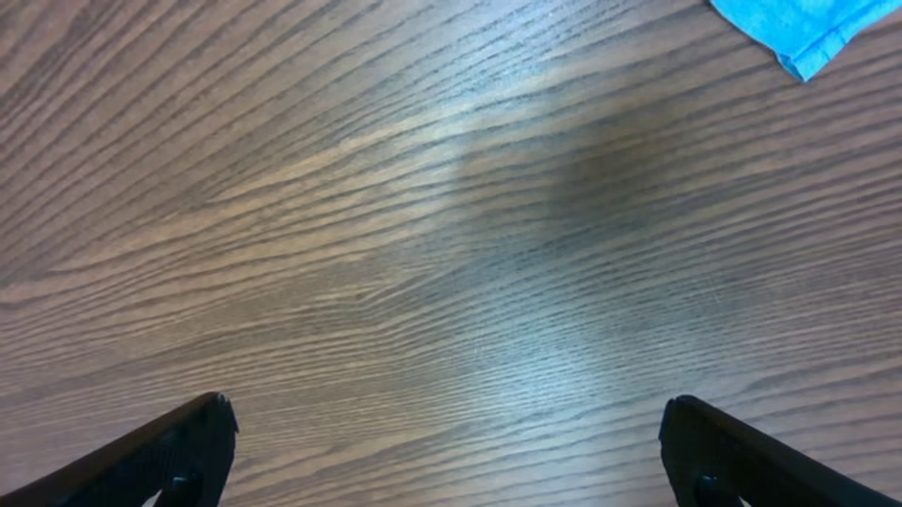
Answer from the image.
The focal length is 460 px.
- In the hand cam, gripper up or down to aim squarely at the cloth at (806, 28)?
A: up B: down
- A
- What's the z-distance of the cloth from the camera?
A: 0.15 m B: 0.09 m C: 0.05 m
- A
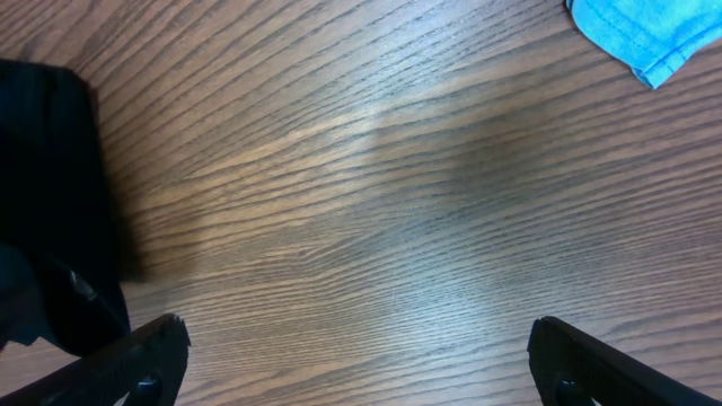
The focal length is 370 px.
- In the hand cam, gripper up or down to aim squarely at the cloth at (652, 32)?
A: down B: up
- B
- What's the z-distance of the cloth at (652, 32) from the camera?
A: 0.07 m B: 0.16 m C: 0.11 m
- B
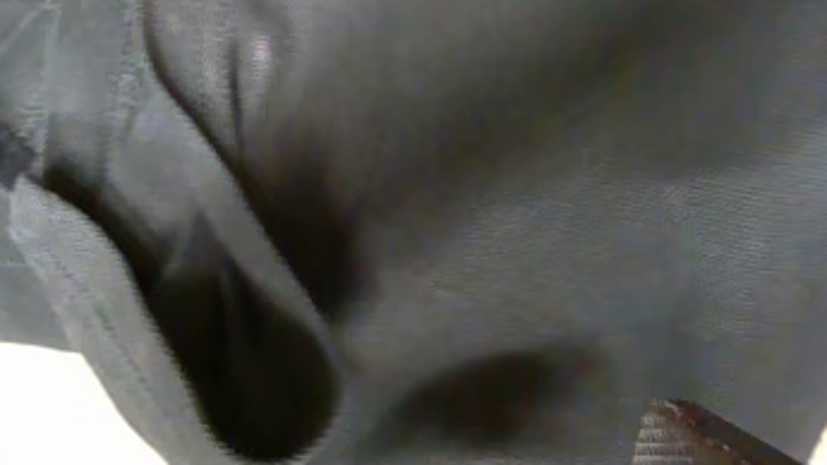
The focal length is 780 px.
- What's the z-distance of the cloth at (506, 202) from the camera?
A: 0.10 m B: 0.18 m
- B
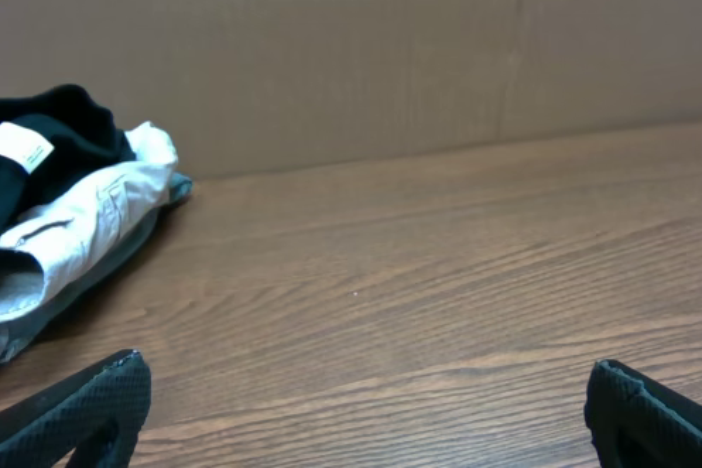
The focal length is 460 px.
- What's the z-distance of the white garment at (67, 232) from the camera?
A: 0.31 m B: 0.10 m C: 0.21 m D: 0.14 m
- A
